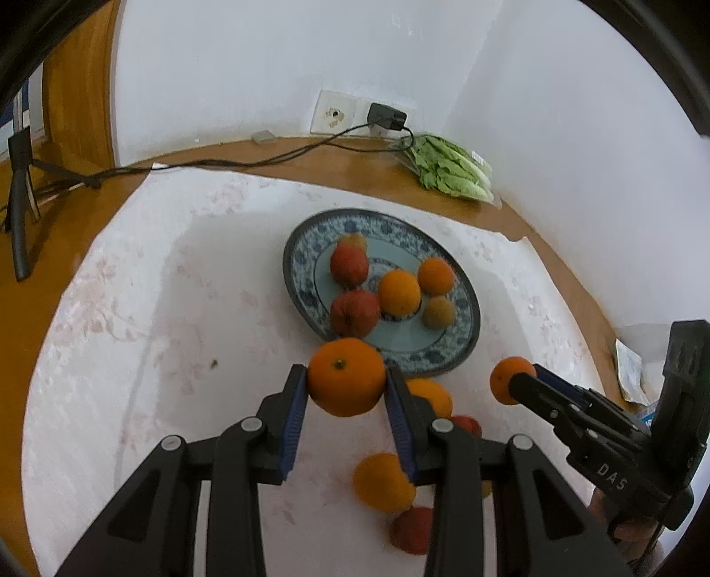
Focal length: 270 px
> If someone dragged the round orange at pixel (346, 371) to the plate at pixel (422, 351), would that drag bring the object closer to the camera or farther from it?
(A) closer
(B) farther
B
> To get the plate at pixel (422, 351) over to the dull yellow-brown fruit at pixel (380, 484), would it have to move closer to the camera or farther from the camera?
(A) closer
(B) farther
A
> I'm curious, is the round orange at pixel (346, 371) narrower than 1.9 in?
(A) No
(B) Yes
B
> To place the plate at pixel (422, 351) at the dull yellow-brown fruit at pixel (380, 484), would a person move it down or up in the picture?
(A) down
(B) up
A
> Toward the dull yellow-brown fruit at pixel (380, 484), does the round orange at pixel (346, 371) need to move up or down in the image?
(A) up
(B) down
B
